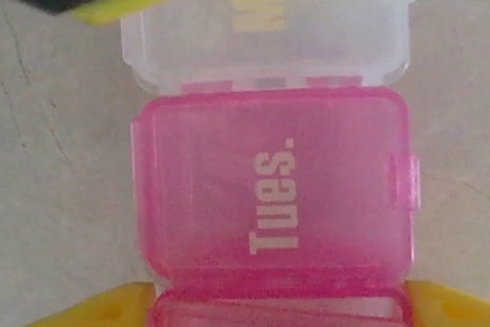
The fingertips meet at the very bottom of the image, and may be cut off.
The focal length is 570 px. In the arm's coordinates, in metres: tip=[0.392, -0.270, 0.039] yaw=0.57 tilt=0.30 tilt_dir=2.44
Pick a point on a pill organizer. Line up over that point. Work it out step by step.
Pill organizer: at (273, 190)
Spot straight below the gripper: (283, 319)
Offset right in the picture ≈ -0.001 m
Offset up in the picture ≈ 0.022 m
Picture right, in the arm's axes = (cos(yaw), sin(yaw)) = (cos(0.57), sin(0.57)) = (0.842, 0.540)
Picture up, in the arm's axes = (-sin(yaw), cos(yaw)) = (-0.540, 0.842)
Move = offset right × picture right + offset up × picture up = -0.001 × (0.842, 0.540) + 0.022 × (-0.540, 0.842) = (-0.013, 0.018) m
Goal = tip + move = (0.392, -0.270) + (-0.013, 0.018) = (0.379, -0.252) m
Length of the move = √((-0.013)² + 0.018²) = 0.022 m
Lined up before moving (within 0.02 m)? 0.022 ≥ 0.02, so no
